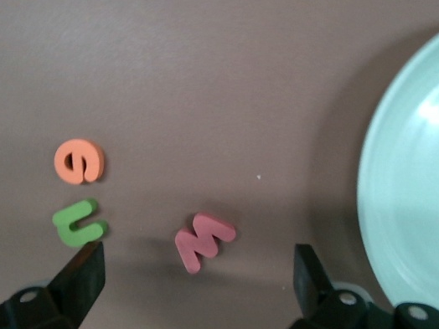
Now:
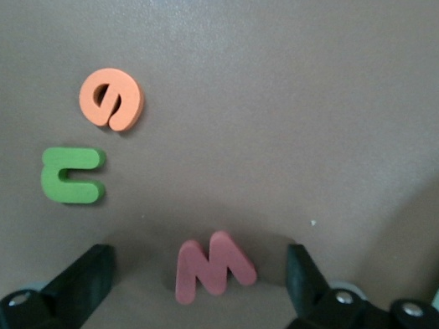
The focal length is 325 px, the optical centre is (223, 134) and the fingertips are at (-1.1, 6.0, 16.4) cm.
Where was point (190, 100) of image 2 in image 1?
[134, 134]
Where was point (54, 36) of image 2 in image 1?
[19, 136]
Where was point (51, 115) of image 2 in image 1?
[45, 192]
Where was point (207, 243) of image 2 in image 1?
[191, 225]
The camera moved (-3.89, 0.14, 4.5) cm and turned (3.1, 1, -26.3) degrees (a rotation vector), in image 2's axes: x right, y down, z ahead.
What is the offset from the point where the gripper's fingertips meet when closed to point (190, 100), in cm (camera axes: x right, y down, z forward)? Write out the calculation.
Match in image 1: (134, 134)
Lens distortion: small
Corrected for the turn = (134, 134) rotated by (-3.1, -1, 26.3) degrees = (134, 110)
Parallax in x = 134 - 190 = -56 px
Pixels from centre = 134 - 223 = -89 px
Depth = (focal length × move right - pixels from centre × move ahead) / parallax = (325 × (-3.89) - (-89) × 4.5) / (-56) = (-1264.25 - (-400.5)) / (-56) = -863.75 / (-56) = 15.4 cm
Right of the camera = (x - centre x) × depth / focal length = (190 - 223) × 15.4 / 325 = -1.6 cm
Down from the camera = (y - centre y) × depth / focal length = (100 - 134) × 15.4 / 325 = -1.6 cm
From the fingertips = (right, down, depth) - fingertips = (-1.6, -1.6, 15.4) - (-1.1, 6.0, 16.4) = (-0.5, -7.6, -1.0) cm
Between the fingers? no
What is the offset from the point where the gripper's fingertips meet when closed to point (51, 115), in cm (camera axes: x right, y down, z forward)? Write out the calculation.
Match in image 1: (45, 192)
Lens distortion: small
Corrected for the turn = (45, 192) rotated by (-3.1, -1, 26.3) degrees = (26, 123)
Parallax in x = 26 - 51 = -25 px
Pixels from centre = 26 - 223 = -197 px
Depth = (focal length × move right - pixels from centre × move ahead) / parallax = (325 × (-3.89) - (-197) × 4.5) / (-25) = (-1264.25 - (-886.5)) / (-25) = -377.75 / (-25) = 15.1 cm
Right of the camera = (x - centre x) × depth / focal length = (51 - 223) × 15.1 / 325 = -8.0 cm
Down from the camera = (y - centre y) × depth / focal length = (115 - 134) × 15.1 / 325 = -0.9 cm
From the fingertips = (right, down, depth) - fingertips = (-8.0, -0.9, 15.1) - (-1.1, 6.0, 16.4) = (-6.9, -6.9, -1.3) cm
Between the fingers? no
